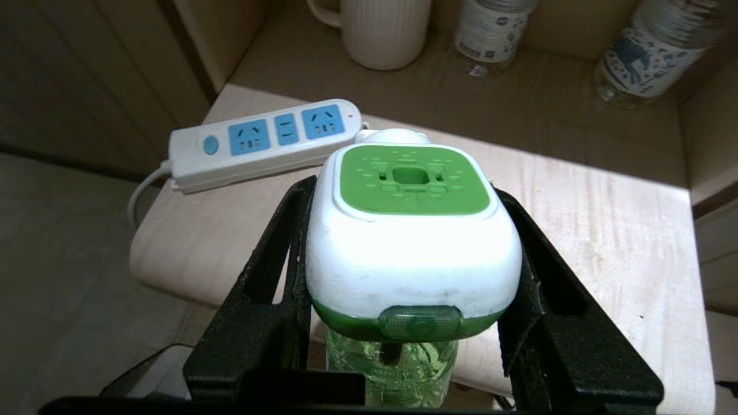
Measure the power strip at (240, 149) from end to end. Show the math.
True size ≈ 17.3 cm
Edges: (170, 164), (361, 126)
Size in the image = √((361 - 170)² + (164 - 126)²) = 195 px
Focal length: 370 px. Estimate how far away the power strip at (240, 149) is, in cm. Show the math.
Depth = focal length × true size / size in the image = 370 × 17.3 / 195 = 32.8 cm
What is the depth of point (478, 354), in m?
0.290
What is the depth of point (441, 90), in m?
0.414
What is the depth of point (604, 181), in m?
0.359
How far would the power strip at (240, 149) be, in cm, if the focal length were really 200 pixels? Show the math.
Depth = focal length × true size / size in the image = 200 × 17.3 / 195 = 17.7 cm
